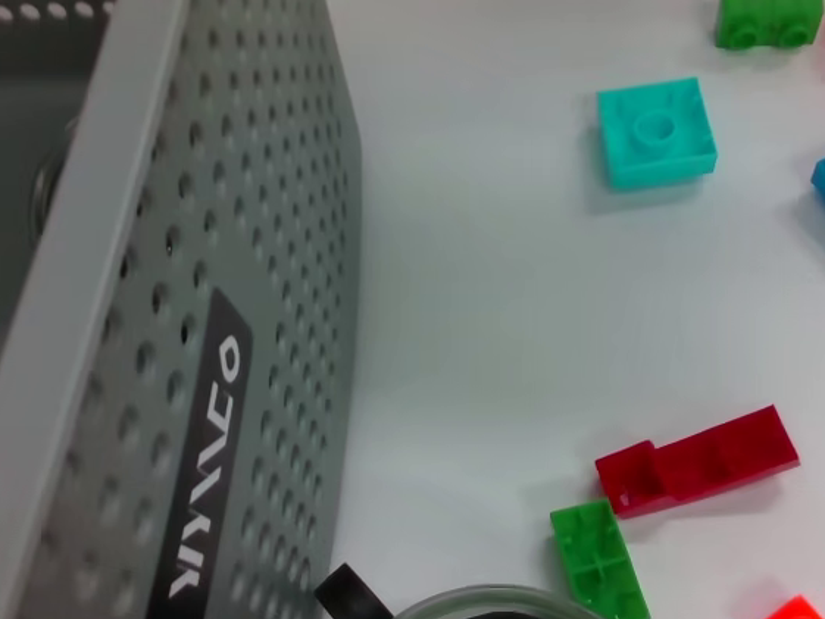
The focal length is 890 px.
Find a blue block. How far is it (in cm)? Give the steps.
Position in the image: (659, 143)
Endpoints: (603, 143), (709, 126)
Size in the image = sqrt((709 - 603)^2 + (143 - 126)^2) = 107 px
Real size ≈ 3.2 cm
Distance = focal length * real size / size in the image = 890 * 3.2 / 107 = 26.6 cm
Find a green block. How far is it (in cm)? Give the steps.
Position in the image: (593, 552)
Endpoints: (568, 578), (629, 557)
Size in the image = sqrt((629 - 568)^2 + (578 - 557)^2) = 65 px
Real size ≈ 1.6 cm
Distance = focal length * real size / size in the image = 890 * 1.6 / 65 = 21.9 cm
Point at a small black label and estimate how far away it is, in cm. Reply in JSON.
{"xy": [175, 613], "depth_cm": 14.2}
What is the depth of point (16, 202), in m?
0.314
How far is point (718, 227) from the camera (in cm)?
27.4
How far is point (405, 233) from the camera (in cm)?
29.0
